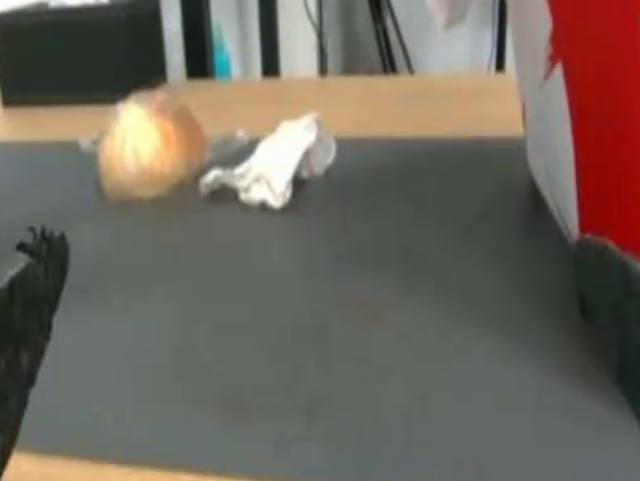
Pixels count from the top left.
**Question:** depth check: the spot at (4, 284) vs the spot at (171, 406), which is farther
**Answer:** The spot at (171, 406)

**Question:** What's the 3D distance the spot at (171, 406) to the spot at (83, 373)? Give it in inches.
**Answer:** Approximately 2.2in

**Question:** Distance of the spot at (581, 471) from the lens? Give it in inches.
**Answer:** Approximately 10.9in

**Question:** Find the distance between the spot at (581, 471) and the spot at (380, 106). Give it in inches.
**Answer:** Approximately 18.2in

